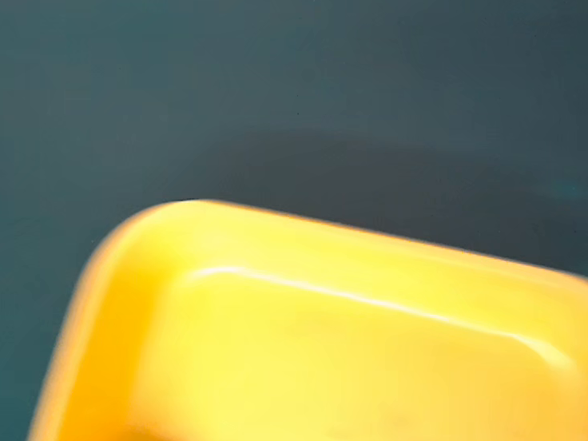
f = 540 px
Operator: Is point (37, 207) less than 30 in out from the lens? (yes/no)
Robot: Yes.
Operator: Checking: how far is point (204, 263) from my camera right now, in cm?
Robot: Around 30.7 cm.
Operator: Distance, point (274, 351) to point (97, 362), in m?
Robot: Around 0.093 m.
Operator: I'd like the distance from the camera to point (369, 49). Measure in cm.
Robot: Around 34.7 cm.
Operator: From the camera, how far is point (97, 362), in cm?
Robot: Around 26.3 cm.
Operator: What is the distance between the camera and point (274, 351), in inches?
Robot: Around 11.6 in.
